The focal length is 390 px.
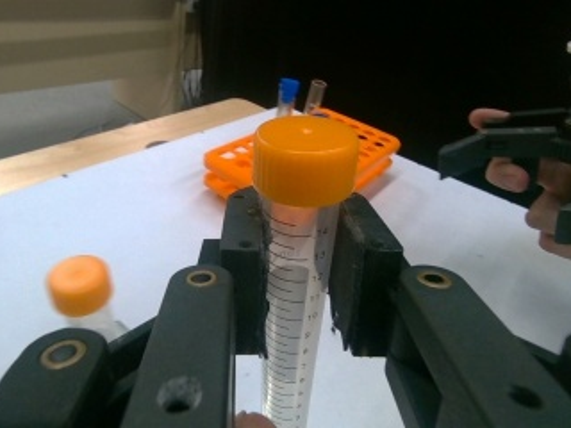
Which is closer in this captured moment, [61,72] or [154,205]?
[154,205]

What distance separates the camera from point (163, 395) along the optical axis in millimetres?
48

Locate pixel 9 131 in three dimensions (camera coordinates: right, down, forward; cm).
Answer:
(-126.3, -38.1, 166.5)

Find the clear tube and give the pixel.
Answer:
[295, 295]

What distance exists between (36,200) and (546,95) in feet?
3.38

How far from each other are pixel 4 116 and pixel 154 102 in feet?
2.36

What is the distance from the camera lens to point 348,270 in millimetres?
87

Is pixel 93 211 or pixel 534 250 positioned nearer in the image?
pixel 93 211

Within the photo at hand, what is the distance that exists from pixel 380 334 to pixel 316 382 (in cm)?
19.5

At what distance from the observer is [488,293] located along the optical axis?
372 mm

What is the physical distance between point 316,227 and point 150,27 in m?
1.83

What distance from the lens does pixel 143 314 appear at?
27.3cm

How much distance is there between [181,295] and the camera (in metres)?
0.07

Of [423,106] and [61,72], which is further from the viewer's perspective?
[61,72]

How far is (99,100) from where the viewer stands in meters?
2.11

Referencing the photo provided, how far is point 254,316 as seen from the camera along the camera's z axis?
84 mm

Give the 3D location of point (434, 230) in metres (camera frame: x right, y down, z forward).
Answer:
(0.162, 0.019, 0.439)

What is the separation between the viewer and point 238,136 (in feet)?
1.78
